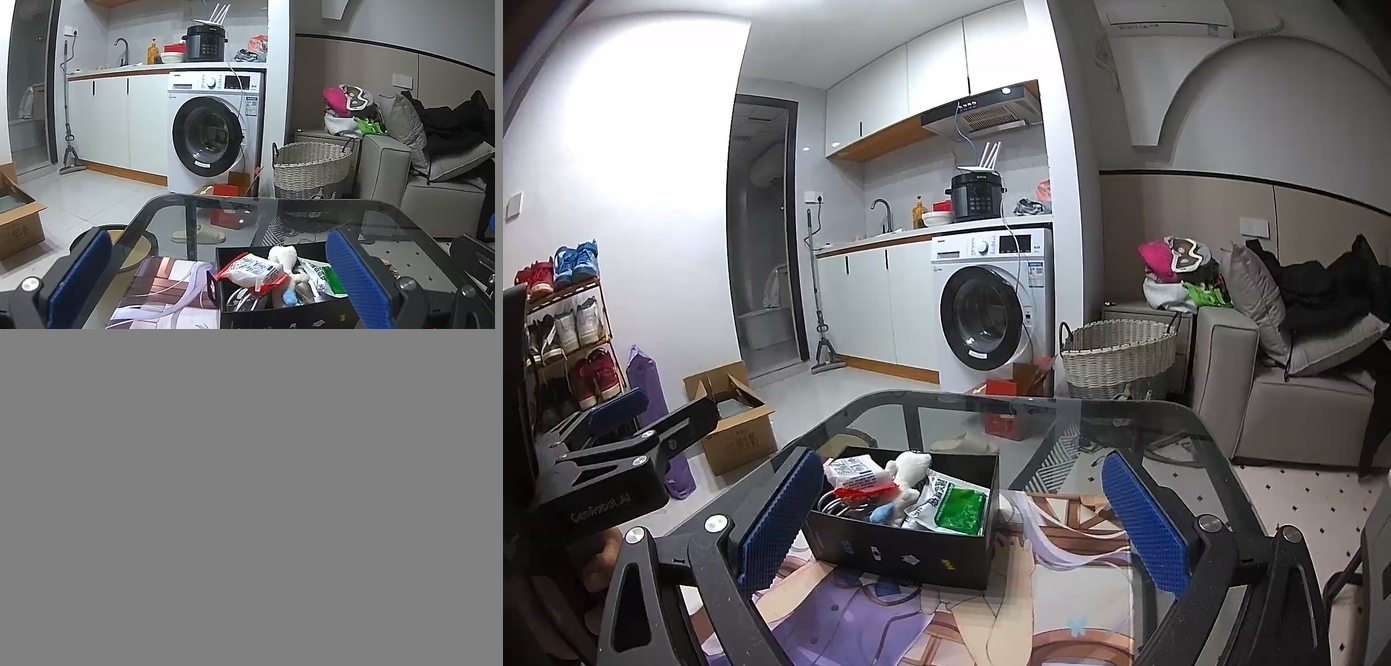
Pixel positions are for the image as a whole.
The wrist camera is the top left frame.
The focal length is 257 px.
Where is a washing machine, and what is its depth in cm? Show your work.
Pixel: (215, 132)
Edge pixels: (169, 131), (262, 131)
Size in the image = 262 - 169 = 93 px
Real size ≈ 56.9 cm
Depth = focal length × real size / size in the image = 257 × 56.9 / 93 = 157.2 cm
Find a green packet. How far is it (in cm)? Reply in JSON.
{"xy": [328, 280], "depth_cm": 26.5}
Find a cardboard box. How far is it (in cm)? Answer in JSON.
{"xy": [7, 211], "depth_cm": 82.0}
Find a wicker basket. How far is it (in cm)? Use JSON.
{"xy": [311, 169], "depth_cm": 115.0}
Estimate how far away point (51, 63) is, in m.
1.805
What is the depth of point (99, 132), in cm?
197.6
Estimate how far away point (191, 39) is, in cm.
155.1
